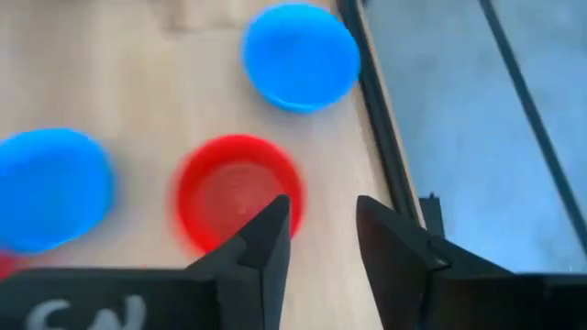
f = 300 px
Operator: Which is closer: pixel column 161, row 136, pixel column 426, row 236?
Robot: pixel column 426, row 236
Operator: How far is pixel column 193, row 113 located from pixel column 426, row 236?
Robot: approximately 37.3 centimeters
Operator: Determine whether pixel column 83, row 16 is positioned at a distance of less than 76 centimeters from the camera. (yes/no)
Robot: yes
Operator: I want to know how far pixel column 193, row 113 is from the camera.
Robot: approximately 39.6 centimeters
Operator: What is the Euclidean distance between pixel column 161, row 136 and pixel column 83, row 16?
Robot: approximately 21.9 centimeters
Operator: how far away is pixel column 260, row 140 from the camera in this shot
Robot: approximately 33.4 centimeters
Operator: Camera-to-pixel column 263, row 109 range?
Robot: approximately 40.3 centimeters
